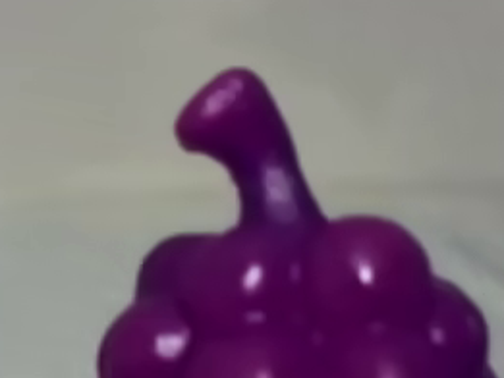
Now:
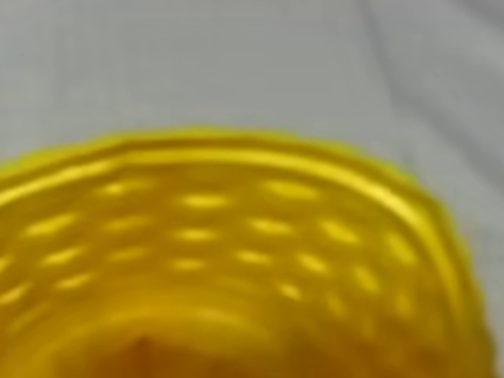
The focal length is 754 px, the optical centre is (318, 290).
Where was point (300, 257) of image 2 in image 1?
out of view
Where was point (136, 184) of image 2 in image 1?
out of view
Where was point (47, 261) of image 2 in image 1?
out of view
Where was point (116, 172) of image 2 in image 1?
out of view
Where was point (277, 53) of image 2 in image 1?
hidden
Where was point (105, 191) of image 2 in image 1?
out of view
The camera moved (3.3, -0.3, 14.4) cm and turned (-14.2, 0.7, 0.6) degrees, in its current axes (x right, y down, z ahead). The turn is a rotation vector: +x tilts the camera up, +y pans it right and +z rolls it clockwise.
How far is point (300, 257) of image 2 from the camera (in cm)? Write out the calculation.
Same point in image 1: out of view, so can't triangulate
Estimated depth ~ 25.9 cm
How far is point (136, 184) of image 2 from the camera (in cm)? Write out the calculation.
Same point in image 1: out of view, so can't triangulate
Estimated depth ~ 21.7 cm
